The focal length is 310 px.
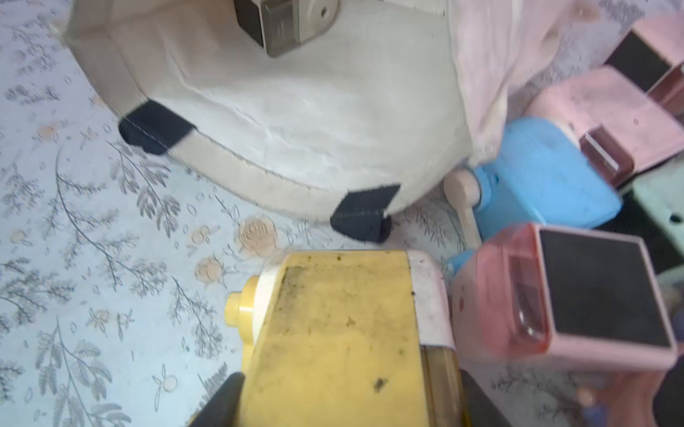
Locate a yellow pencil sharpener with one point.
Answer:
[340,323]

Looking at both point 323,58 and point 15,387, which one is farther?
point 323,58

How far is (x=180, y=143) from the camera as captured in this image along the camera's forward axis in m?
0.229

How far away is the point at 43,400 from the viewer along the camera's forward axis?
0.579ft

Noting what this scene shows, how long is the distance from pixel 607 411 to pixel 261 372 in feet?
0.489

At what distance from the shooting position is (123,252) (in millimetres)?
217

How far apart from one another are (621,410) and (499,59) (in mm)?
141

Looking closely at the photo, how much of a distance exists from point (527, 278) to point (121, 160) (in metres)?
0.296

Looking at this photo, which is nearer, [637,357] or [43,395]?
[637,357]

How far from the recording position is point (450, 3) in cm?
11.1

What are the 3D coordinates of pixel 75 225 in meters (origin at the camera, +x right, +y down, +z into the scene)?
(-0.197, 0.009, 0.227)

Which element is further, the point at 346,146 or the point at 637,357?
the point at 346,146

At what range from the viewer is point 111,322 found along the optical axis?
196 millimetres

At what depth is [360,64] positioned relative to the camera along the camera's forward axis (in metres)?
0.289

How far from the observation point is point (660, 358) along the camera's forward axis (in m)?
0.112

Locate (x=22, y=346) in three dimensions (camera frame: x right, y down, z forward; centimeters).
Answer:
(-19.8, 7.7, 19.0)

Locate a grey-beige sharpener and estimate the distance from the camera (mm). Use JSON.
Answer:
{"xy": [283, 13], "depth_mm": 271}

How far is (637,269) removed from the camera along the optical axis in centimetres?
12.6

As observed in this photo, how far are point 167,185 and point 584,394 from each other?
288 mm
